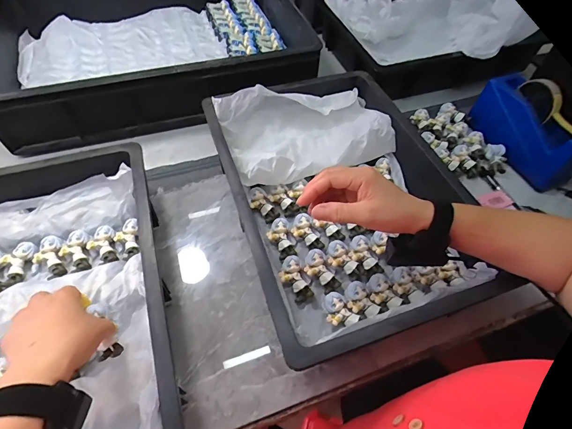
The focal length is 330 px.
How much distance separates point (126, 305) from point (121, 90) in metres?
0.357

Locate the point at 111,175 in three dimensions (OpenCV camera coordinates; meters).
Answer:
(-0.257, -0.057, 0.492)

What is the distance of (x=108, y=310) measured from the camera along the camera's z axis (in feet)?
1.240

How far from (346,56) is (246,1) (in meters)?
0.288

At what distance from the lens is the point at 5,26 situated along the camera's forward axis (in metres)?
0.631

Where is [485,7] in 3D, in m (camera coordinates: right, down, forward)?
(0.322, -0.333, 0.539)

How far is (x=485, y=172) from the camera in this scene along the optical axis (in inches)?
21.25

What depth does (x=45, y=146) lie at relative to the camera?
59.1 centimetres

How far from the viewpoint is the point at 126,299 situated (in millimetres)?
421

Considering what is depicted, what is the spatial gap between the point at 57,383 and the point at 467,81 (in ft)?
2.326

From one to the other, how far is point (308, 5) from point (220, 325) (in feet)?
2.333

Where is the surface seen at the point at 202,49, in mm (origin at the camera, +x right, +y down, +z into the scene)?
(-183, -362, 734)

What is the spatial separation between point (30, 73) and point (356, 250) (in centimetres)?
70.9

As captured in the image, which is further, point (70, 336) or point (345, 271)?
point (345, 271)

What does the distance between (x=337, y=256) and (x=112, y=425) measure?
320mm

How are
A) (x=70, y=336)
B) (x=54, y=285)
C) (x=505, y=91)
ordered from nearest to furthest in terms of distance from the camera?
(x=70, y=336), (x=54, y=285), (x=505, y=91)

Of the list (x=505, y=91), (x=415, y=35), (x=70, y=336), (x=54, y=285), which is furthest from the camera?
(x=415, y=35)

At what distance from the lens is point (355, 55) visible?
639 mm

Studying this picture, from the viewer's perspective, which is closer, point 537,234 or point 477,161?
point 537,234

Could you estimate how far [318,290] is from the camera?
457mm

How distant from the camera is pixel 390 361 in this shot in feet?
1.379

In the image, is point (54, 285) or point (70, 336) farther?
point (54, 285)

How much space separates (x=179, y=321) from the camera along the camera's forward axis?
0.438 meters
